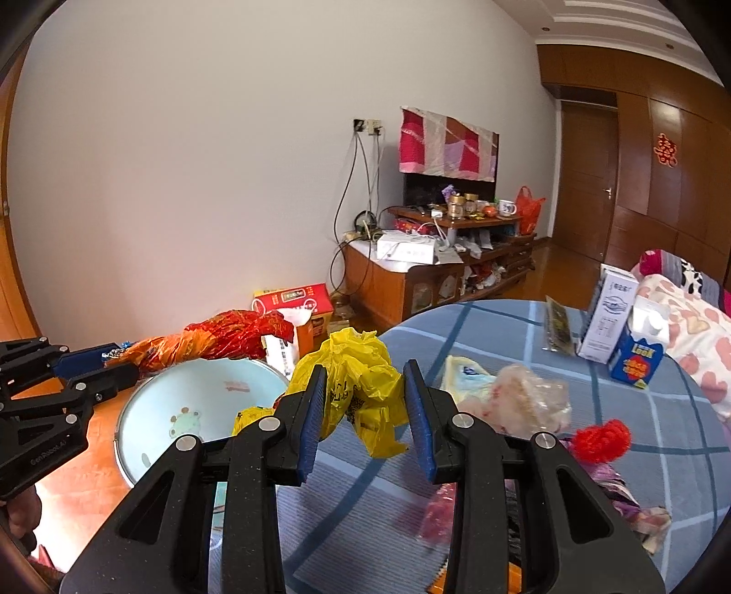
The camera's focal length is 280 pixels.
Q1. How far into the scene is the surface at (425, 212), counting from the camera? Reply in plain English.
A1. 1.448 meters from the camera.

Q2. How much further from the camera does the surface at (513, 344) appear to be than the crumpled yellow bag near (357, 379)? Reply in plain English.
A2. 0.229 meters.

Q3. Work out how far the surface at (376, 143) is from the camera's viewpoint. Reply in plain English.
A3. About 1.368 meters from the camera.

Q4. What is the direct line distance between the surface at (350, 524) and the crumpled yellow bag near (357, 379)? Reply in plain English.
A4. They're about 0.126 meters apart.

Q5. Where along the depth axis is the surface at (337, 354), counting from the camera? Reply in plain English.
A5. The surface at (337, 354) sits about 0.120 meters away.

